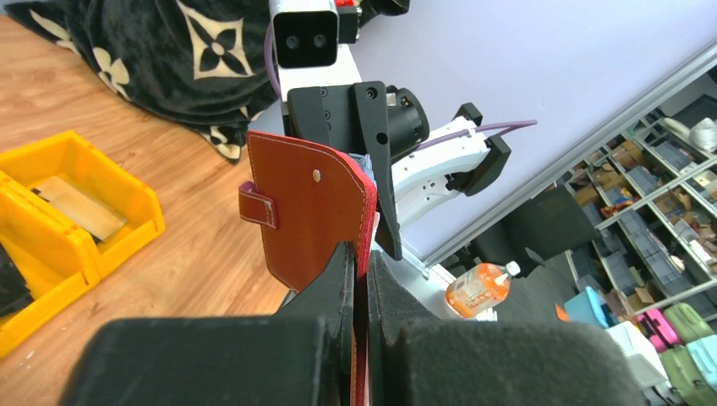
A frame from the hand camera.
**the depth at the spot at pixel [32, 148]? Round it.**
46 centimeters

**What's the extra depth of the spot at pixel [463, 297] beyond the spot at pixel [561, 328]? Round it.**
91 centimeters

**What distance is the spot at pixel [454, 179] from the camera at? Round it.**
55 centimeters

